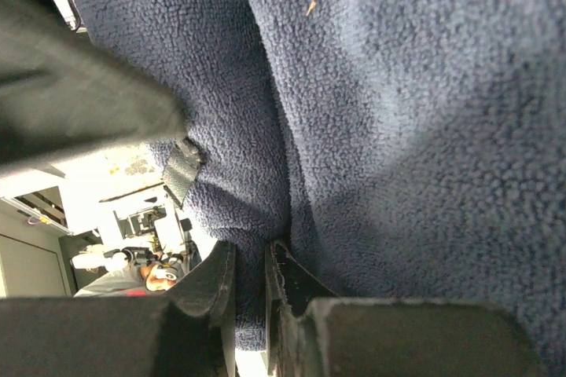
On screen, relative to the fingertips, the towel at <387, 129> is higher.
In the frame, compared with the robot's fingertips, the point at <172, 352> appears lower.
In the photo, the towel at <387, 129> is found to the right of the gripper.
